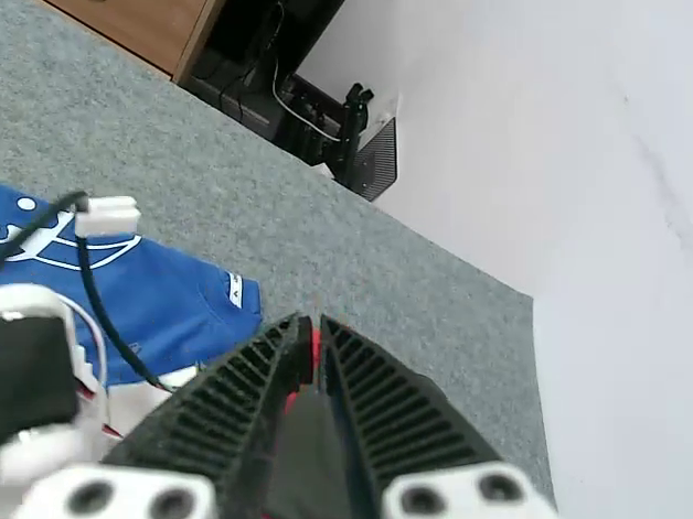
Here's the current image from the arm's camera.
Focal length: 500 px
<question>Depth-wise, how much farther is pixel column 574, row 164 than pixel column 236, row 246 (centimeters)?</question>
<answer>29.5 centimeters</answer>
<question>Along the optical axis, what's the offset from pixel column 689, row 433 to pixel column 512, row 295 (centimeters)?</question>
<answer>25.5 centimeters</answer>
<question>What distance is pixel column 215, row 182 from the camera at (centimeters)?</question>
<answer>52.0 centimeters</answer>
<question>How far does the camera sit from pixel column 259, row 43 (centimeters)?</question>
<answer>153.1 centimeters</answer>
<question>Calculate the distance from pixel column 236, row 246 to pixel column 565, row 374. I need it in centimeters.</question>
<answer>45.3 centimeters</answer>
